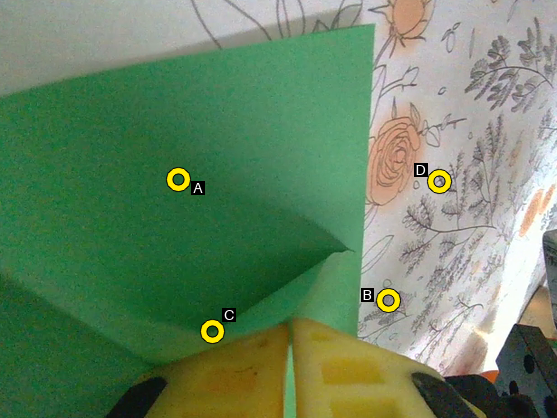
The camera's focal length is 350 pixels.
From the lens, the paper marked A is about 6 cm away.
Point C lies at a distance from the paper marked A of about 4 cm.
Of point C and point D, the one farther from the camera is point D.
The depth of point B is 13 cm.
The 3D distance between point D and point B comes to 5 cm.
